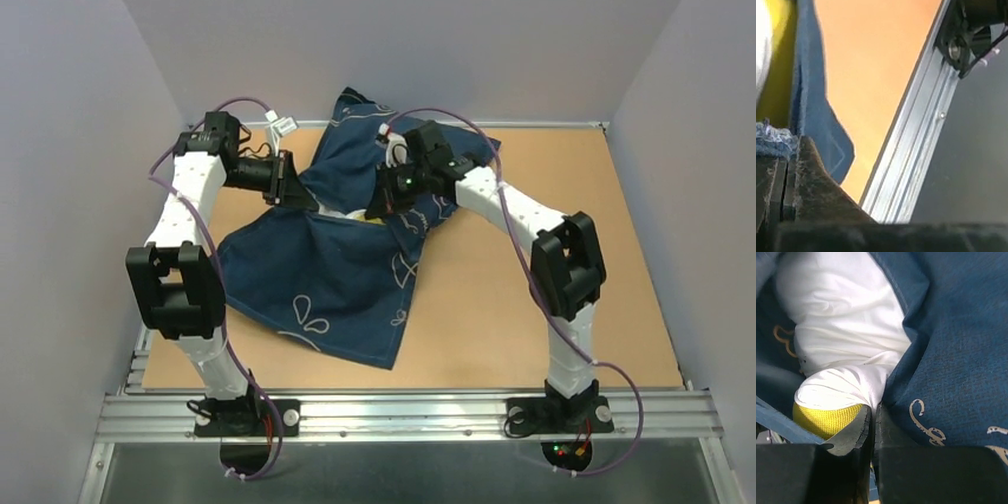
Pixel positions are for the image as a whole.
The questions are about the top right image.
If you stretched a string from pixel (859,150) straight to pixel (773,156), how long would it be in cm? -> 39.7
Estimate how far from the lens the metal rail seen at (942,99) is. [cm] -> 66.2
How far is pixel (882,99) to the metal rail seen at (942,99) in cm? -> 14.3
Depth reading at pixel (829,190) in cm? -> 9.5
